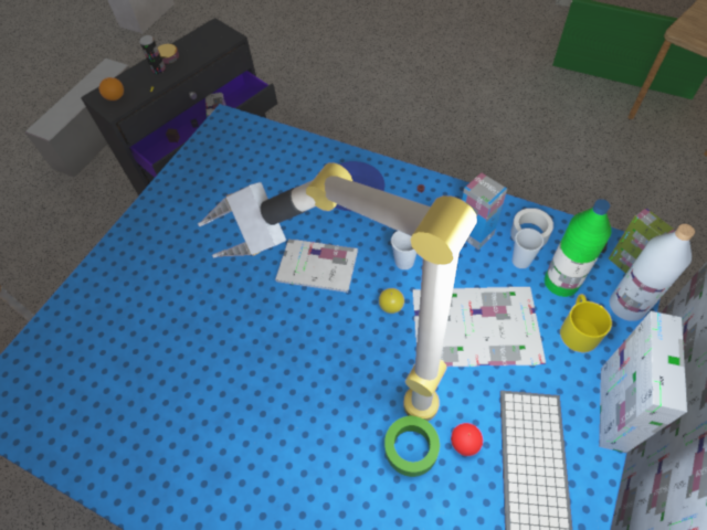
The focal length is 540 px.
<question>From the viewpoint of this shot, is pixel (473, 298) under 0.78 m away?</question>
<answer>No.</answer>
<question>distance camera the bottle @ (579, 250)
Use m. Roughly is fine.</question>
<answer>1.2 m.</answer>
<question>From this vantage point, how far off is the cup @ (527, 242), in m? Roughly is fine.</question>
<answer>1.4 m.</answer>
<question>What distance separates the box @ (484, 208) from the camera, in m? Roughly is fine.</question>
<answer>1.3 m.</answer>
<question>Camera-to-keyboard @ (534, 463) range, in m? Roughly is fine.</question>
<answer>1.1 m.</answer>
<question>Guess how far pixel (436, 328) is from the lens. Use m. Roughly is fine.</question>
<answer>0.9 m.</answer>
